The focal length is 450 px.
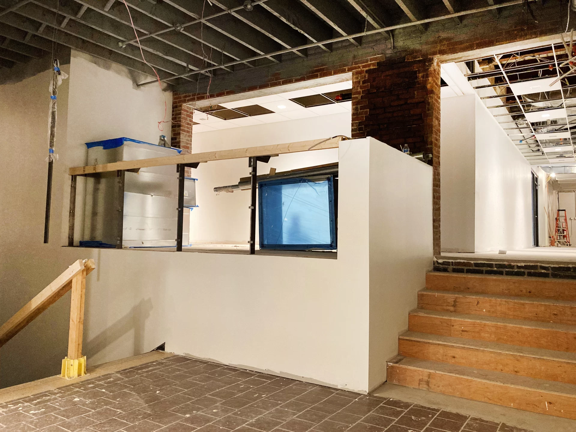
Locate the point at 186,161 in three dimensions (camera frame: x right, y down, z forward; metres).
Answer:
(-0.94, -0.51, 4.17)

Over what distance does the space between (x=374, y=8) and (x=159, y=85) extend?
350 cm

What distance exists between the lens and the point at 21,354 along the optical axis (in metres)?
5.73

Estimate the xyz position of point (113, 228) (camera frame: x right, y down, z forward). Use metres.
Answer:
(-2.00, 0.15, 5.17)

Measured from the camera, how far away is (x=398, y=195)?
370 cm

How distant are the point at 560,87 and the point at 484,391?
5.55 m

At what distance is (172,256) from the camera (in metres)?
4.30

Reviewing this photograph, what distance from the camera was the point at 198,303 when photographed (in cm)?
407

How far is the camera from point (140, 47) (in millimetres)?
5539

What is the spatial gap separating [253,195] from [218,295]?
0.93 m

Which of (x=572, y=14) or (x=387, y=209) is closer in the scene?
(x=387, y=209)

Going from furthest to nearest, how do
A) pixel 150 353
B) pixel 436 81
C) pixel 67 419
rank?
1. pixel 436 81
2. pixel 150 353
3. pixel 67 419

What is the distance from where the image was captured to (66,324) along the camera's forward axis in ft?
17.5

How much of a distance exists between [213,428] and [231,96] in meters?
5.20

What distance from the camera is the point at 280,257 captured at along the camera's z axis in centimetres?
360

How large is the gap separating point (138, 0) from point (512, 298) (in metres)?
4.67

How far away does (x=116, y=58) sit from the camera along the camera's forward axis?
612 cm

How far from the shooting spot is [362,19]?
5.46m

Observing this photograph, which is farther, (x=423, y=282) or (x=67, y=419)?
(x=423, y=282)

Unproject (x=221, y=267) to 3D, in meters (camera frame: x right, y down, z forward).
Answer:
(-0.58, 0.45, 3.95)

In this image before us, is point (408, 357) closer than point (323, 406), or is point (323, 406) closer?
point (323, 406)

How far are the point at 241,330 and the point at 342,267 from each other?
110 cm

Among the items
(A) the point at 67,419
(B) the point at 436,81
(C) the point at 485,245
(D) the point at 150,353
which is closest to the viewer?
(A) the point at 67,419
